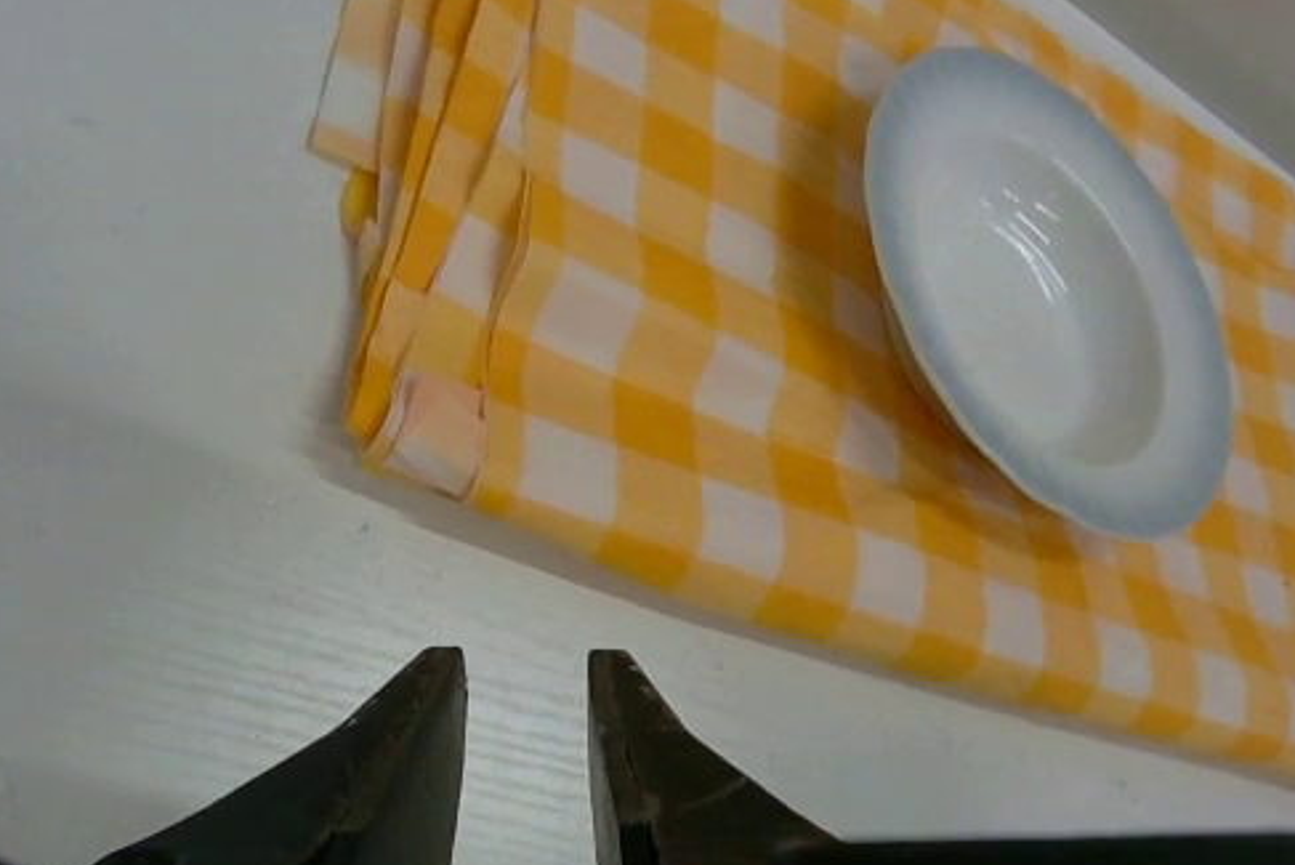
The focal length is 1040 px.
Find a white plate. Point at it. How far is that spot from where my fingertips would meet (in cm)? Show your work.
Where the fingertips would meet: at (540, 671), depth: about 14.9 cm
White plate: at (1043, 283), depth: about 38.4 cm
Ahead = object depth - fingertip depth = 38.4 - 14.9 = 23.5 cm
Right of the fingertips: about 17.8 cm
Down from the fingertips: about -11.8 cm
Straight-line distance = sqrt(ahead^2 + right^2 + down^2) = sqrt(23.5^2 + 17.8^2 + (-11.8)^2) = 31.8 cm
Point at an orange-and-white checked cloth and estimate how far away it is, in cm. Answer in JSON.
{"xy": [594, 110], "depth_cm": 30.0}
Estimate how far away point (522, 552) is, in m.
0.266
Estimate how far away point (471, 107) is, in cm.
27.9
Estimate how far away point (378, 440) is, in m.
0.234
